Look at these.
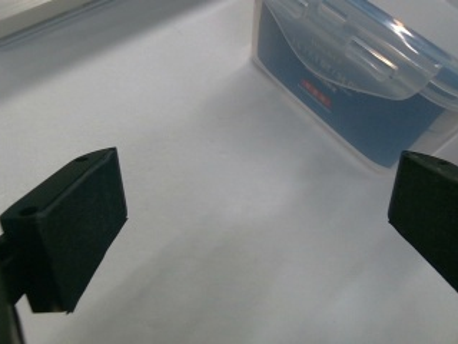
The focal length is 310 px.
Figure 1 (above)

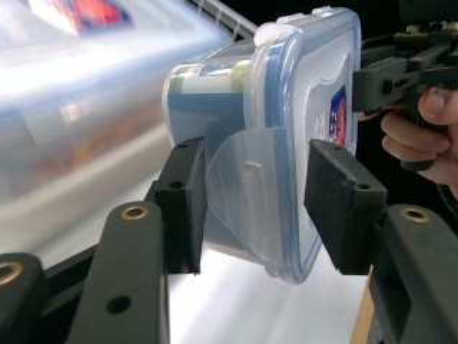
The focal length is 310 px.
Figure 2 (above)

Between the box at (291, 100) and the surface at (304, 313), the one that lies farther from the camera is the surface at (304, 313).
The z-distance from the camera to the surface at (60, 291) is 6.8cm.
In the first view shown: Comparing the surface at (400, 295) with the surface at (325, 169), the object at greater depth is the surface at (325, 169).
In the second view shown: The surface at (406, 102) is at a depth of 24.0cm.
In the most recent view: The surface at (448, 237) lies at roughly 6.5cm from the camera.
